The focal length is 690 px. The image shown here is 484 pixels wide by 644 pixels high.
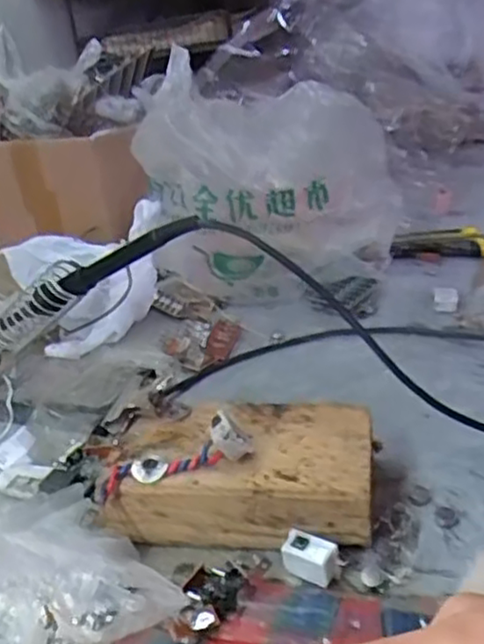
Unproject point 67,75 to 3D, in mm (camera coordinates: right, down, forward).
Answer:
(-201, -284, 788)

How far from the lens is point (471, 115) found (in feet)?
3.720

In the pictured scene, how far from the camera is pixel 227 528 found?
36.4cm

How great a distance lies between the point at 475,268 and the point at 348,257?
13.9 centimetres

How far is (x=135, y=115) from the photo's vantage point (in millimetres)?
793

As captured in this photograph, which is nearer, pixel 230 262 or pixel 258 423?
pixel 258 423

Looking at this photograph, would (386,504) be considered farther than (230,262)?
No

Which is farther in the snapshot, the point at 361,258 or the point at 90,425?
the point at 361,258

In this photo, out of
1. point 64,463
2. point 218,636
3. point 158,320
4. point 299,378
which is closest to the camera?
point 218,636

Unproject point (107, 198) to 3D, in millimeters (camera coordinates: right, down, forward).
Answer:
(-145, -133, 743)

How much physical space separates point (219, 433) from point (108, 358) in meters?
0.215

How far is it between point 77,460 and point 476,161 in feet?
2.872

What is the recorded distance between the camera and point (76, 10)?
36.29 inches

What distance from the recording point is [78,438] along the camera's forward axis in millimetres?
476

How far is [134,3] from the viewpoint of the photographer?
915mm

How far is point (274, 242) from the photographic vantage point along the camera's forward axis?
565mm

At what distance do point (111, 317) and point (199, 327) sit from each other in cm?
7.6

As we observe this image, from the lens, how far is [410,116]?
0.991m

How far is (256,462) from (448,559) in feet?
0.352

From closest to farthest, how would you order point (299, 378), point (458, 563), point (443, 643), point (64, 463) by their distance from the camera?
point (443, 643) → point (458, 563) → point (64, 463) → point (299, 378)

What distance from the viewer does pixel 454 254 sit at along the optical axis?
711 mm

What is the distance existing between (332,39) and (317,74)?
0.208ft

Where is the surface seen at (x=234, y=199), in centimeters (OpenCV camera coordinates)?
(-0.5, -9.4, 53.0)
